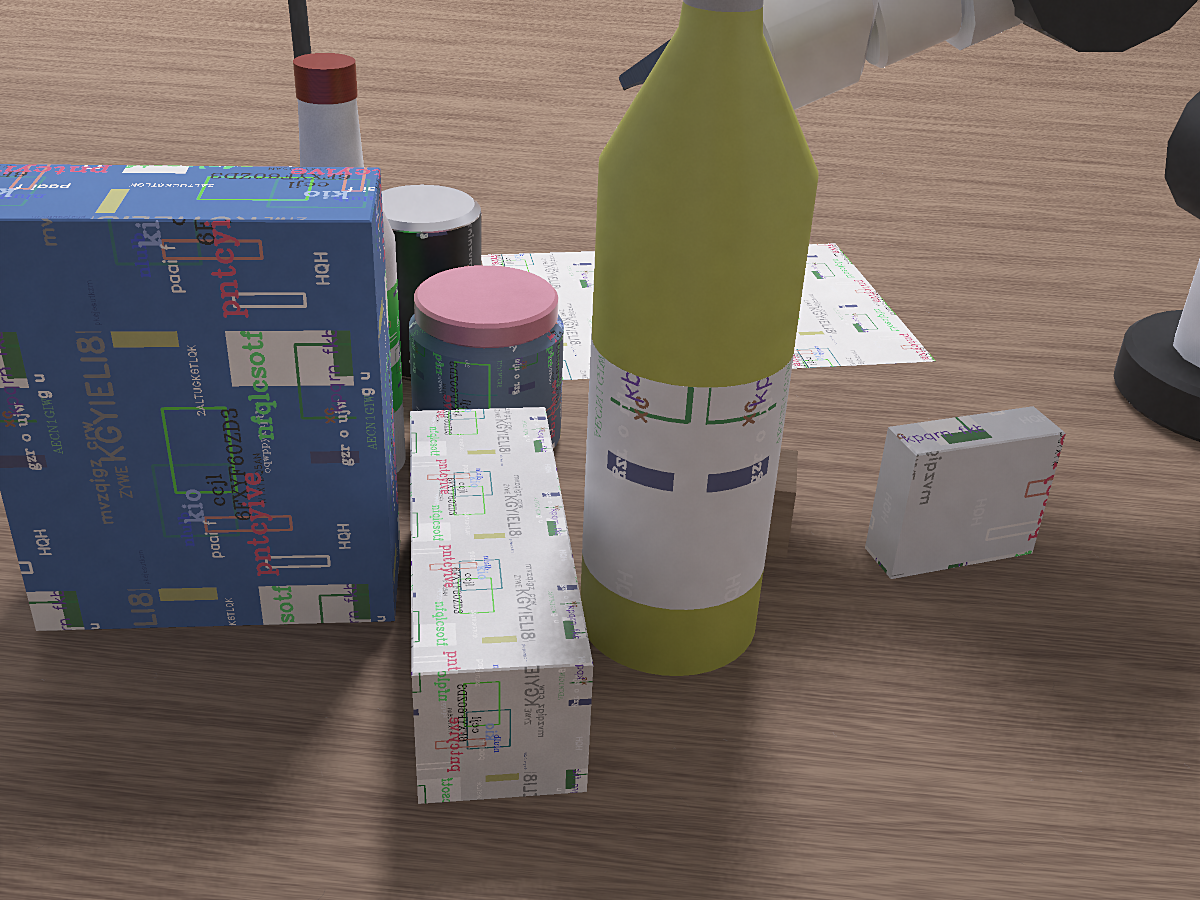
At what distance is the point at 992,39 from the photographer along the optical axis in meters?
1.675

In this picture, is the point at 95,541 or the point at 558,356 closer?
the point at 95,541

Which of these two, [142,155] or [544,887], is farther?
[142,155]

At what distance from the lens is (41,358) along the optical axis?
518mm

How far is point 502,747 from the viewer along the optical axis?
19.75 inches

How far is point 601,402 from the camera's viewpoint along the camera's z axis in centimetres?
53.3

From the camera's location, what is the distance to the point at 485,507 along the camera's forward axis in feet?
1.873

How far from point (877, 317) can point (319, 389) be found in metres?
0.512

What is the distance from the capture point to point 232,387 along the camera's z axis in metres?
0.533

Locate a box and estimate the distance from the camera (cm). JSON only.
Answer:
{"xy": [494, 611], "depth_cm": 50.8}

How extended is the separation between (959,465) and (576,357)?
1.008 feet

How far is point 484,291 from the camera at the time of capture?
708 millimetres

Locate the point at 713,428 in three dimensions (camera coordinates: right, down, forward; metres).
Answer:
(0.047, -0.009, 0.514)

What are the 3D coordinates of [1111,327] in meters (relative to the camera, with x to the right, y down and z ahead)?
(0.381, -0.091, 0.928)

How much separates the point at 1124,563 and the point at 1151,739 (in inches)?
5.41

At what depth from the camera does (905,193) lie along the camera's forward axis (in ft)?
3.786

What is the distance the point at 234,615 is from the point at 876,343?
497mm

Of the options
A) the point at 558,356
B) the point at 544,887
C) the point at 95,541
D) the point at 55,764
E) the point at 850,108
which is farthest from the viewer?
the point at 850,108
